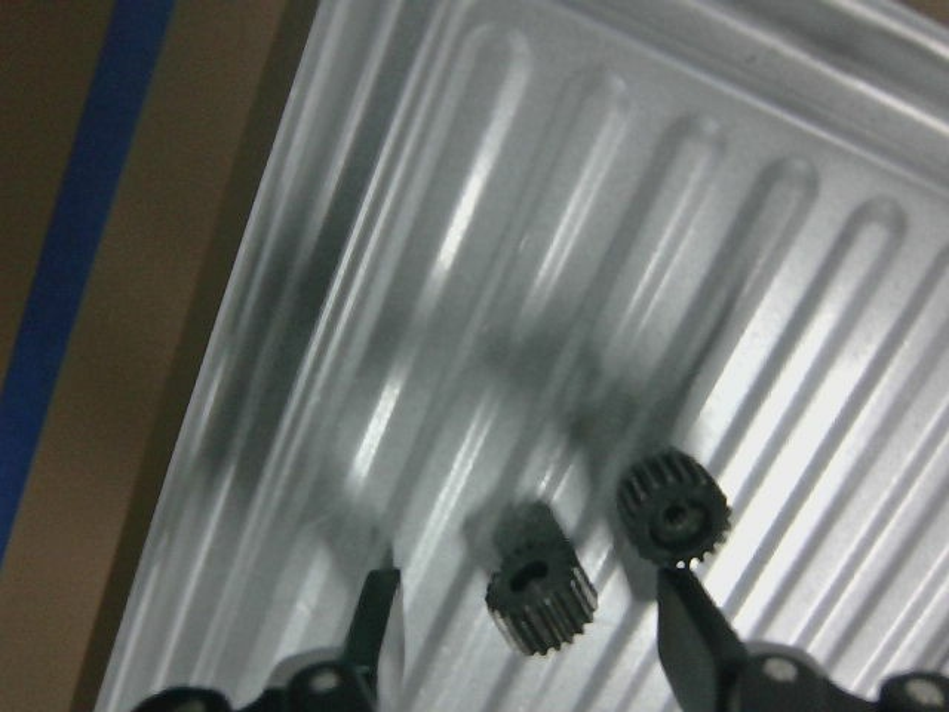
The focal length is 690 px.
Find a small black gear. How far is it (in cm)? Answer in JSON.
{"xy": [673, 508], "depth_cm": 14.3}
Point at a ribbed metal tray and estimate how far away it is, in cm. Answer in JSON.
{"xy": [561, 238], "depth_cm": 13.6}
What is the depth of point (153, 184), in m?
0.13
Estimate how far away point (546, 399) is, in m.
0.14
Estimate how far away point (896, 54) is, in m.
0.13
